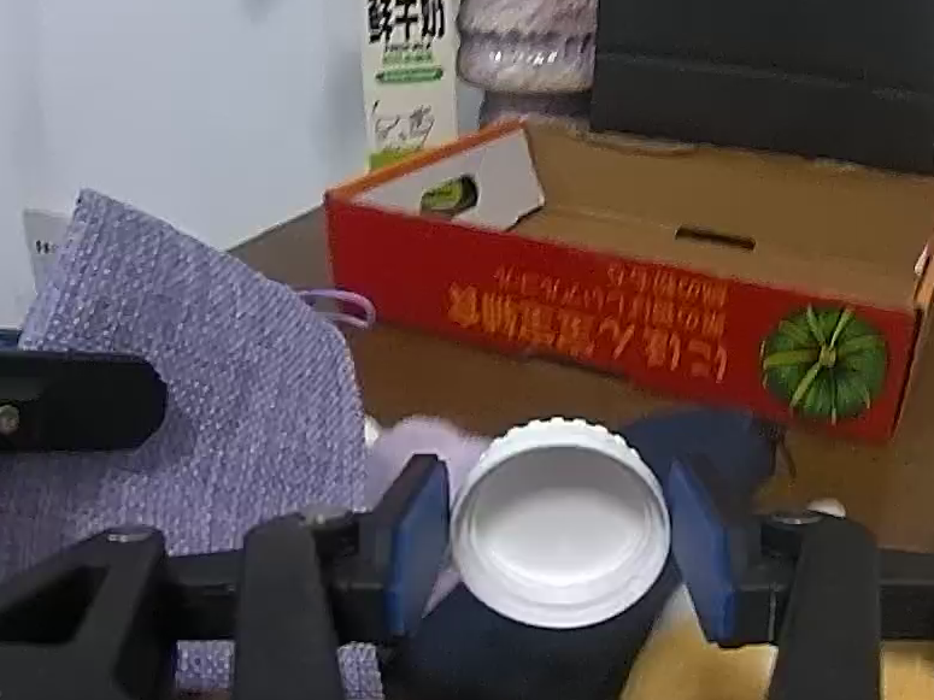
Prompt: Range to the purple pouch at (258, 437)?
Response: About 19.8 centimetres.

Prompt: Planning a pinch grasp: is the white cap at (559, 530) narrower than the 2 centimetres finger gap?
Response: No.

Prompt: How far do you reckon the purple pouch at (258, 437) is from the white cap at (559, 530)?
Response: About 8.5 centimetres.

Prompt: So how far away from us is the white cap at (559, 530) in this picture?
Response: About 15.0 centimetres.

